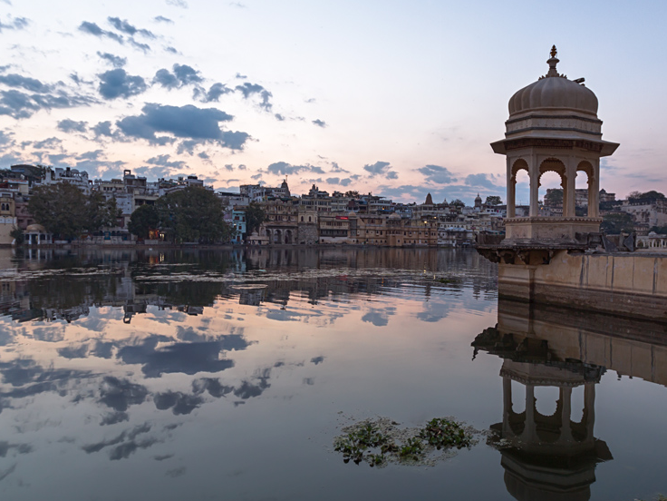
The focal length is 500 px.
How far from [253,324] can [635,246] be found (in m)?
16.7

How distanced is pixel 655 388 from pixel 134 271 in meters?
34.3

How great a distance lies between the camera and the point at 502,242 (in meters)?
20.9

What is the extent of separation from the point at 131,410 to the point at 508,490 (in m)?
6.01

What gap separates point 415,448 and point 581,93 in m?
19.1

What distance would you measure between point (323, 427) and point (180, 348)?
6245mm

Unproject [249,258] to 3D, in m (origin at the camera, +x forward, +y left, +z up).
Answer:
(64.65, 10.77, -0.97)

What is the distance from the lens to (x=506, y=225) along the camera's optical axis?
2208cm

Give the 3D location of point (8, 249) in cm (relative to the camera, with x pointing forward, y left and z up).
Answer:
(7309, 4669, 25)

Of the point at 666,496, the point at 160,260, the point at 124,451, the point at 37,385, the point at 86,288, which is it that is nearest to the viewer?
the point at 666,496

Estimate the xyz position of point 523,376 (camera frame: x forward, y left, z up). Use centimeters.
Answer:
(1105, -426, -280)

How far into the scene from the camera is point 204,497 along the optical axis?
5.80 meters

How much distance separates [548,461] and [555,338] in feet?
28.9

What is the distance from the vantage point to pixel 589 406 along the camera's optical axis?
30.1 feet

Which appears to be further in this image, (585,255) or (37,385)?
(585,255)

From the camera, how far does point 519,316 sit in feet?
61.8

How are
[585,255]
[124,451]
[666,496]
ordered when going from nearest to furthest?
[666,496], [124,451], [585,255]

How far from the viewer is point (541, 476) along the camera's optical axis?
21.0 ft

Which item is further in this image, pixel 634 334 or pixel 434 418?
pixel 634 334

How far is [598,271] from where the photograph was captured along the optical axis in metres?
18.2

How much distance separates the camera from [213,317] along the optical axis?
17609 mm

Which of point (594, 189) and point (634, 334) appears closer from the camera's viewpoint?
point (634, 334)

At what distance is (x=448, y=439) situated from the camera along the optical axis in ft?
24.1
